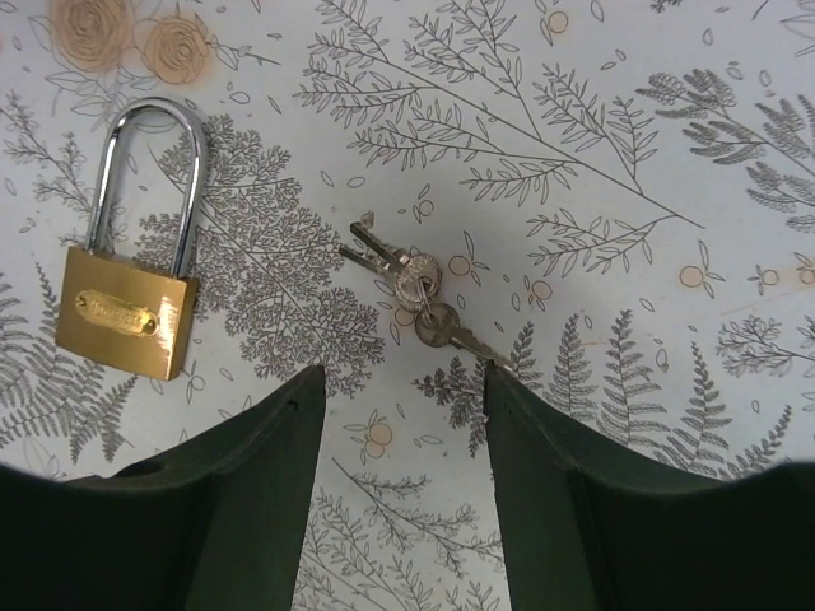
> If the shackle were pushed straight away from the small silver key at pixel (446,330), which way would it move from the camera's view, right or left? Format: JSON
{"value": "left"}
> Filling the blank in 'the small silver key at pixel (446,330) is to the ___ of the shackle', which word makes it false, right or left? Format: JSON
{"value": "left"}
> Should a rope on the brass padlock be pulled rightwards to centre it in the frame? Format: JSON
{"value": "yes"}
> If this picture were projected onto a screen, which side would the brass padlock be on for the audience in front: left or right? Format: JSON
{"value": "left"}
